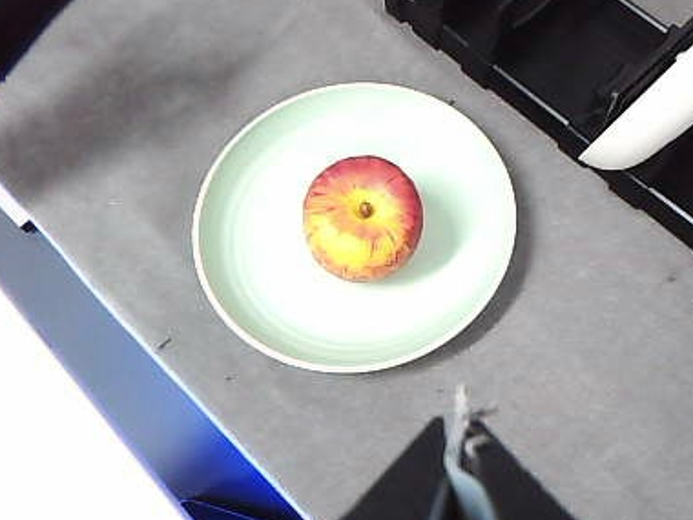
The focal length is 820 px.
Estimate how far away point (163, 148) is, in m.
0.56
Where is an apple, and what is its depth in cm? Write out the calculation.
Location: (363, 205)
Endpoints: (362, 156), (362, 280)
Span in pixels = 280 - 156 = 124 px
True span ≈ 7.2 cm
Depth = focal length · true span / span in pixels = 820 · 7.2 / 124 = 47.6 cm
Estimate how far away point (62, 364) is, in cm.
49.9
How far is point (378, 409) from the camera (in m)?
0.49
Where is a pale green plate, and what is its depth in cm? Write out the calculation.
Location: (316, 320)
Endpoints: (194, 228), (515, 228)
Span in pixels = 515 - 194 = 321 px
True span ≈ 19.7 cm
Depth = focal length · true span / span in pixels = 820 · 19.7 / 321 = 50.3 cm
